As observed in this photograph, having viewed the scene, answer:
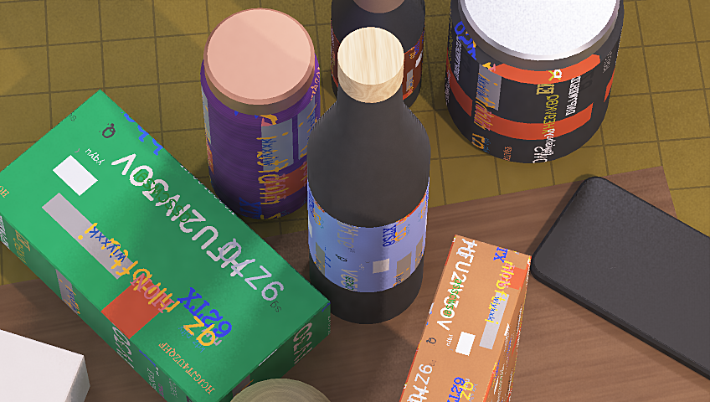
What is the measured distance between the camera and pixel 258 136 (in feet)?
4.510

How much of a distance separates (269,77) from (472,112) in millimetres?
143

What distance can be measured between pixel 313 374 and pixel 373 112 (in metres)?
0.211

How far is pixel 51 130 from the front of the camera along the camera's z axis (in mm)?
1442

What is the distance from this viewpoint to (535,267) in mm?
1444

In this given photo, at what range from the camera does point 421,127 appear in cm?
132.3

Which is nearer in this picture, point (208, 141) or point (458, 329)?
point (458, 329)

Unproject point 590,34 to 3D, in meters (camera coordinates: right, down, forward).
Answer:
(0.119, -0.084, 1.387)

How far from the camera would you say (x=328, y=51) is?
1.512 m

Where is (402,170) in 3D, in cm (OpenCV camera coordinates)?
(2.2, -1.5, 130.6)

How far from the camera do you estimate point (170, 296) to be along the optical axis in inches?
55.09

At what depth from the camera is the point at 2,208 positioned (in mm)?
1421

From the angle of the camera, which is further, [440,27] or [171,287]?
[440,27]

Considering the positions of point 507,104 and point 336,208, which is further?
point 507,104

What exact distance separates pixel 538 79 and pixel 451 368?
22.9 cm

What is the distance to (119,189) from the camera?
1.427 metres

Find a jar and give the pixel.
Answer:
[259, 111]

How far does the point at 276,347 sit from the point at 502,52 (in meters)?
0.187
